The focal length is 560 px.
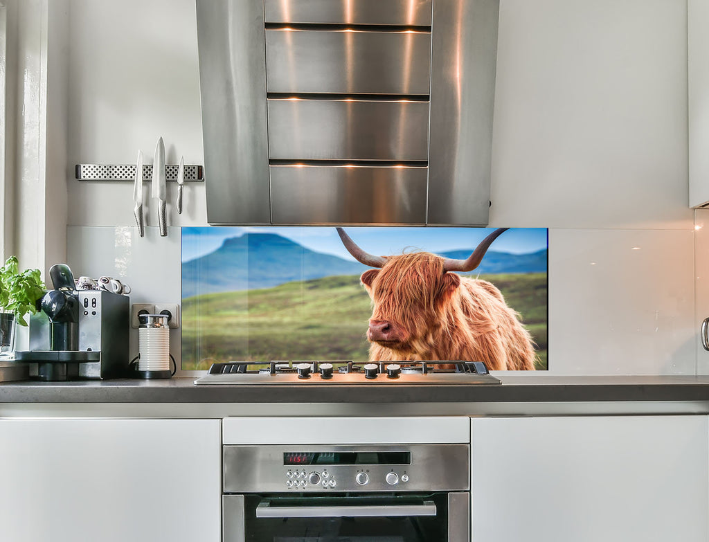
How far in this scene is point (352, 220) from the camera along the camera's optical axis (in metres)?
1.98

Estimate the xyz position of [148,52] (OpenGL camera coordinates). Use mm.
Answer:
(-770, 818, -2109)

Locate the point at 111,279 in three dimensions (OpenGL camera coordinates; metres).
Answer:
(-0.87, -0.03, -2.01)

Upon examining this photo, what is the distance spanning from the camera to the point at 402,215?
198cm

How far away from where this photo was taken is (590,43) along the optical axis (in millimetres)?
2148

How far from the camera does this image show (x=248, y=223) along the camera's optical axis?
200 centimetres

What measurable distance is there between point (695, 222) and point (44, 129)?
240 centimetres

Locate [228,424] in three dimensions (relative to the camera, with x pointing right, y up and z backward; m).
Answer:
(-0.34, -0.41, -1.50)

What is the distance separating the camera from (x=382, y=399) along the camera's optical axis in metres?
1.49

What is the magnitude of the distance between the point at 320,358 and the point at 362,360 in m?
0.15

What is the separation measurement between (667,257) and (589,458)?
1.00 metres

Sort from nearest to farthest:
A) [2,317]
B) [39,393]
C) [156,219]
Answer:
1. [39,393]
2. [2,317]
3. [156,219]

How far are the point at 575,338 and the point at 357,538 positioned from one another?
1.12 metres

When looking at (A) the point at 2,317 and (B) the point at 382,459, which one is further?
(A) the point at 2,317

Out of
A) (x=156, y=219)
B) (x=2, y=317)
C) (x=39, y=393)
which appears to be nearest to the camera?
(x=39, y=393)

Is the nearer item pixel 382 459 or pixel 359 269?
pixel 382 459

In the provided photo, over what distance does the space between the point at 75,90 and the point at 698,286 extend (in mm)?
2454

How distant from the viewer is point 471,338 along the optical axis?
2.09 m

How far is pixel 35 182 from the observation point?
195 cm

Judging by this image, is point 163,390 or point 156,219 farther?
point 156,219

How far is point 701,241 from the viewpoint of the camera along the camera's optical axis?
2.14 metres

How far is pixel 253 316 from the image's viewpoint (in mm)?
2090

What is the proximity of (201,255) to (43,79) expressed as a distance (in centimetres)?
80
